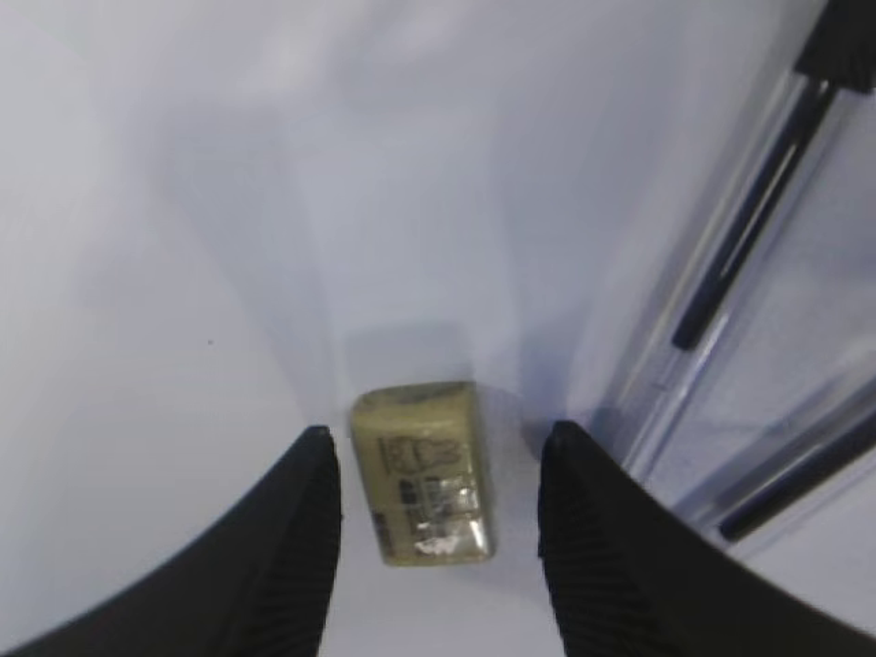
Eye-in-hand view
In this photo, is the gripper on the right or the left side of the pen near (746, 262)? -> left
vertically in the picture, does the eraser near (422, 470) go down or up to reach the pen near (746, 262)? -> up
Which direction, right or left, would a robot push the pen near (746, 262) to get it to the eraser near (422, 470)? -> left
